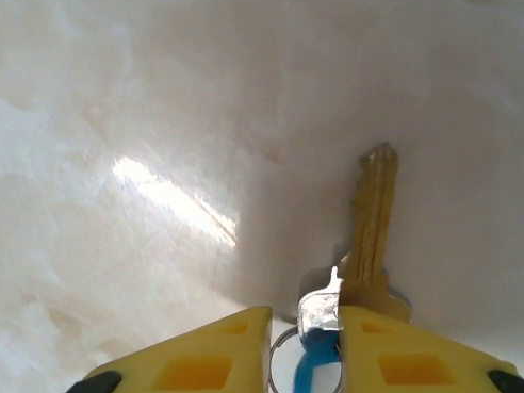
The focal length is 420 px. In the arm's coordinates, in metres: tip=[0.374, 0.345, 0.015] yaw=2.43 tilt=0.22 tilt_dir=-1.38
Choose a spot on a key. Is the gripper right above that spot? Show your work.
Key: pixel (373, 217)
Where the gripper would land: (308, 318)
Offset right in the picture ~ 0.014 m
Offset up in the picture ~ 0.027 m
Picture right, in the arm's axes = (cos(yaw), sin(yaw)) = (cos(2.43), sin(2.43)) = (-0.757, 0.653)
Picture up, in the arm's axes = (-sin(yaw), cos(yaw)) = (-0.653, -0.757)
Move = offset right * picture right + offset up * picture up = 0.014 * (-0.757, 0.653) + 0.027 * (-0.653, -0.757) = (-0.028, -0.011) m
Goal = tip + move = (0.374, 0.345) + (-0.028, -0.011) = (0.346, 0.334) m
Distance to move = sqrt((-0.028)**2 + (-0.011)**2) = 0.030 m
Lined up (within 0.02 m)? 0.030 >= 0.02, so no
